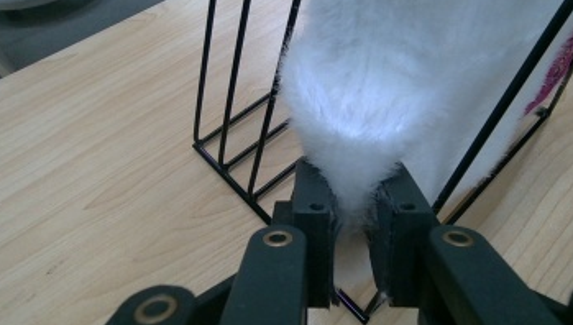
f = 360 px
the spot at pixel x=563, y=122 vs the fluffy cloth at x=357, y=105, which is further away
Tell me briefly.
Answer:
Farther: the spot at pixel x=563, y=122
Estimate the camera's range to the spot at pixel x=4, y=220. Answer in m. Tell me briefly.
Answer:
Approximately 0.240 m.
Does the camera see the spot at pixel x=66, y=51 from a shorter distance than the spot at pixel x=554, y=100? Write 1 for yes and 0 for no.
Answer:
0
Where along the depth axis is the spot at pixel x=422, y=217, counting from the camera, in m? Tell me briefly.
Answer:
Close to 0.072 m.
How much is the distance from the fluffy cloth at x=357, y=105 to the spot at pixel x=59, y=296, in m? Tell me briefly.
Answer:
They're about 0.204 m apart.
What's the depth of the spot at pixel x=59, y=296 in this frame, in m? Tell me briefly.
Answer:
Roughly 0.206 m from the viewpoint.
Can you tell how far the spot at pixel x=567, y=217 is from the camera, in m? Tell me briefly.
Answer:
Looks like 0.192 m.
